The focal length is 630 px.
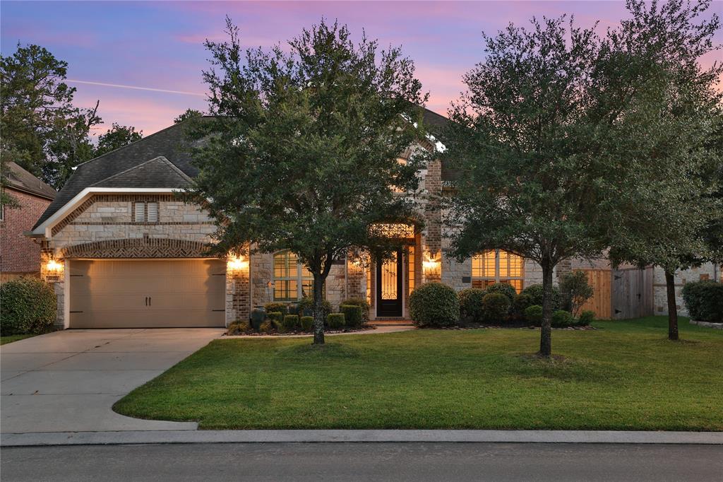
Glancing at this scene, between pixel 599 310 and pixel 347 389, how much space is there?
15432mm

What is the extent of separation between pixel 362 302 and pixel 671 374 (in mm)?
10495

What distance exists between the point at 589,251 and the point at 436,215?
368 inches

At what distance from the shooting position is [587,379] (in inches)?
418

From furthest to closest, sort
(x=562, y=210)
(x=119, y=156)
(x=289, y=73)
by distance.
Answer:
(x=119, y=156) → (x=289, y=73) → (x=562, y=210)

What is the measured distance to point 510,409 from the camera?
847cm

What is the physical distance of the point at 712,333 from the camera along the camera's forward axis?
18.0 meters

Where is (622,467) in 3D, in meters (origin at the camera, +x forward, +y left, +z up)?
(6.42, -2.68, -2.32)

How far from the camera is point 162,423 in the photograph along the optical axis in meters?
8.04

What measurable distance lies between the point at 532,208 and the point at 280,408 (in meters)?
5.50

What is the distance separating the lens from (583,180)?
10.8 m

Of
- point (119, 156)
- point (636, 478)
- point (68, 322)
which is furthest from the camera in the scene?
point (119, 156)

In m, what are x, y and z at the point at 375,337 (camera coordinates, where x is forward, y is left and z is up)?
(16.94, -0.39, -2.61)

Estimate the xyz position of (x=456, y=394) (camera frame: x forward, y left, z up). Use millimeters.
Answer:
(9367, -1421, -2299)

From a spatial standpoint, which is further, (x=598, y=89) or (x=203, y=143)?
(x=203, y=143)

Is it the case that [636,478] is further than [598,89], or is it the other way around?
[598,89]

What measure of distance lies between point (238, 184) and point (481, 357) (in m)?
6.19

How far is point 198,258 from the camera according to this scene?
20234 mm

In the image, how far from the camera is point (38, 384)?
10773mm

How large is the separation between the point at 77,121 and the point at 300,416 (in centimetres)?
3672

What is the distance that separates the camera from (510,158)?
11.1 m

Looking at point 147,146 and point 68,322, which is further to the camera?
point 147,146

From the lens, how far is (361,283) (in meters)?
20.7
